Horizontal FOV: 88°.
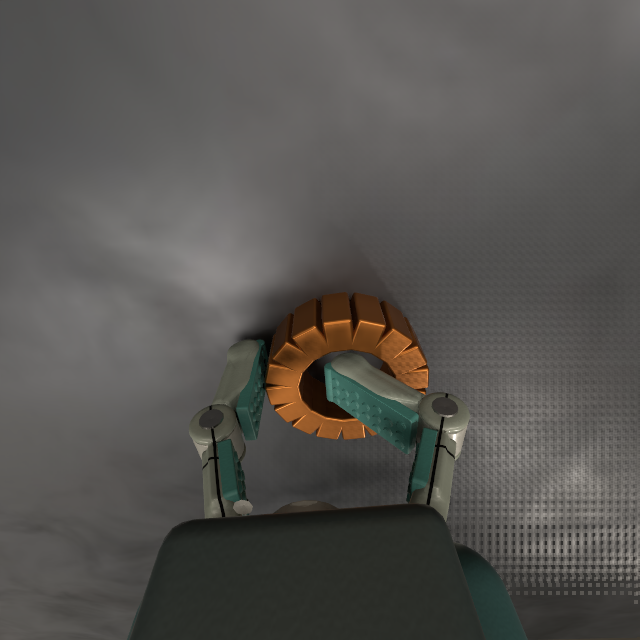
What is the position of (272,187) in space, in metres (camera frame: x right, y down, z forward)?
(-0.014, -0.038, 0.094)

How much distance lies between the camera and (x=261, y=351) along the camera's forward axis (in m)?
0.118

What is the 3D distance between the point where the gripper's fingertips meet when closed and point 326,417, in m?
0.019

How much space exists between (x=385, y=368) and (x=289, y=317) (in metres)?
0.042

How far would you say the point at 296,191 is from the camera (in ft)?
0.311

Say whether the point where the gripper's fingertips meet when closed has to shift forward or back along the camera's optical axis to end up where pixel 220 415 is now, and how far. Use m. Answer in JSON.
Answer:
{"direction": "back", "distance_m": 0.027}

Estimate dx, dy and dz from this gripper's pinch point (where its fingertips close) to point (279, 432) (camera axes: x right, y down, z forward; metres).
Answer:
(-0.018, 0.035, 0.034)

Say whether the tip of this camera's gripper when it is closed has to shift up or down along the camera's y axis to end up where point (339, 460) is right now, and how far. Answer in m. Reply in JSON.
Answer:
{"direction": "down", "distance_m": 0.053}

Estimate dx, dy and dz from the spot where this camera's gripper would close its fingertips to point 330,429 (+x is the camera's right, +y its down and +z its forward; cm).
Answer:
(0.5, 2.4, 0.6)

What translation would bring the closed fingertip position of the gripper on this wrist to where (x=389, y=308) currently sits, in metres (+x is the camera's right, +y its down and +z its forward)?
(0.025, -0.021, -0.009)

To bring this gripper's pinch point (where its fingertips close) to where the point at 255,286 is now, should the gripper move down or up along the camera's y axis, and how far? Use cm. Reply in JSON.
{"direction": "up", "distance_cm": 2.8}

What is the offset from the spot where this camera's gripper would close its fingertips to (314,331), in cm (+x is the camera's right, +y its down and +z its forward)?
(0.0, -1.4, -1.9)

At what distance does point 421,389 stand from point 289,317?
2.06 inches

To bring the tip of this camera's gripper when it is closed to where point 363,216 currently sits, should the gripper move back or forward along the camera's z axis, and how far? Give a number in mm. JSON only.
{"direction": "back", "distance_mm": 20}

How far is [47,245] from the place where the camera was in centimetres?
10.3

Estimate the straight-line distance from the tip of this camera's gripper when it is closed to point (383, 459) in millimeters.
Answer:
78

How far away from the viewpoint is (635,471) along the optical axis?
0.172 metres

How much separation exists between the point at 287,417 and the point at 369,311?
0.165ft

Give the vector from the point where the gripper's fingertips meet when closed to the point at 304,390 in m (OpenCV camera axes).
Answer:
(-0.004, 0.009, 0.002)

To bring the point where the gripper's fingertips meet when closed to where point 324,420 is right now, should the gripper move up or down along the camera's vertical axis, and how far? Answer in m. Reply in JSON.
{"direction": "down", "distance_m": 0.020}
